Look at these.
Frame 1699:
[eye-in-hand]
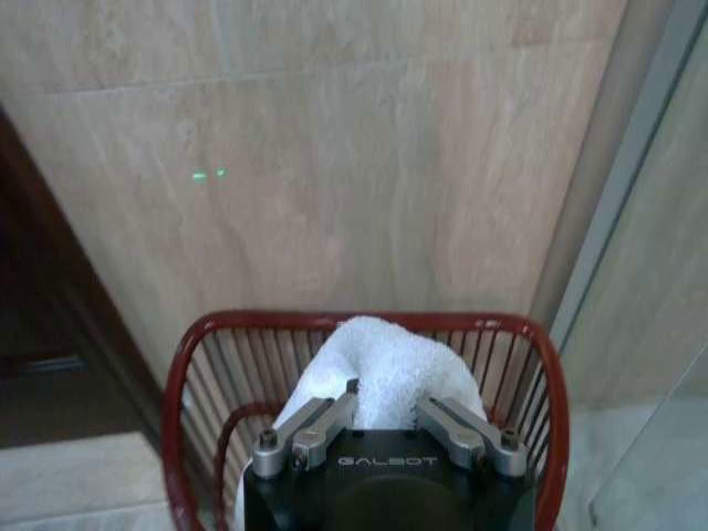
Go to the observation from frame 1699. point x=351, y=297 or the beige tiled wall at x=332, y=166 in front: The beige tiled wall at x=332, y=166
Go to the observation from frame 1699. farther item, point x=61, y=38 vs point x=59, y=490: Point x=59, y=490
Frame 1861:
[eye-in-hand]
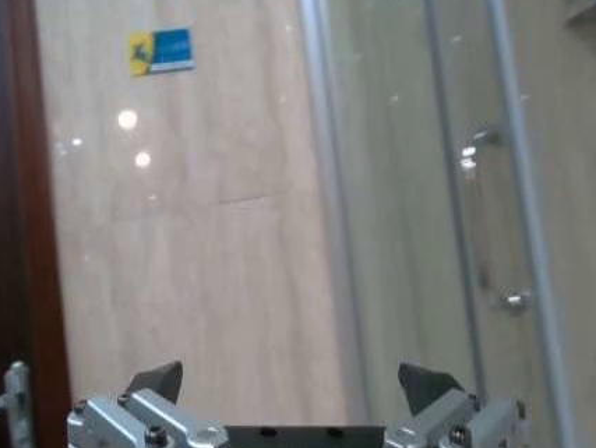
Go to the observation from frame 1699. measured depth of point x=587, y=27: 10.7 inches
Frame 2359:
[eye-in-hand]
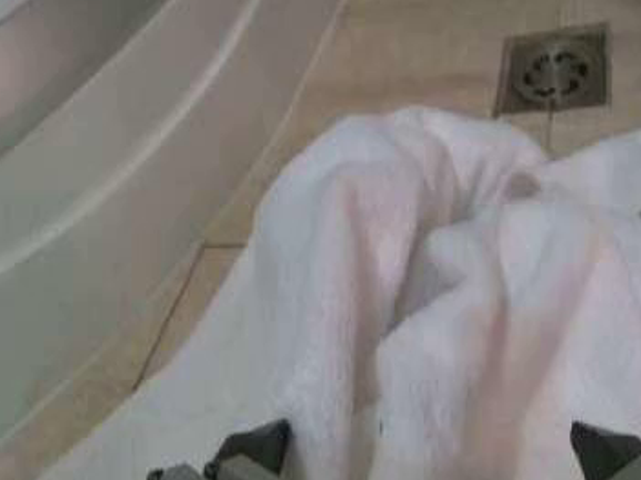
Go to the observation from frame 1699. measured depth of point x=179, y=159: 12.4 inches
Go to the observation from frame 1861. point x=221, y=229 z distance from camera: 33.5 inches
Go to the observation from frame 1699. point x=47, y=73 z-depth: 10.8 inches
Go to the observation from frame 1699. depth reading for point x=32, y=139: 11.9 inches
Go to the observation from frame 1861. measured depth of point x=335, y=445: 6.2 inches
